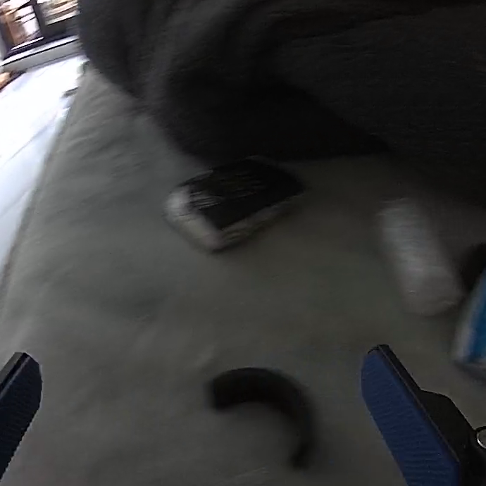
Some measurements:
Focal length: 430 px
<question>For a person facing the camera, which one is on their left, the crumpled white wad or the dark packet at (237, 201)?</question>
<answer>The crumpled white wad.</answer>
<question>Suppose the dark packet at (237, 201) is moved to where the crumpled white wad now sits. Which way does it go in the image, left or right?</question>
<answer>Right.</answer>
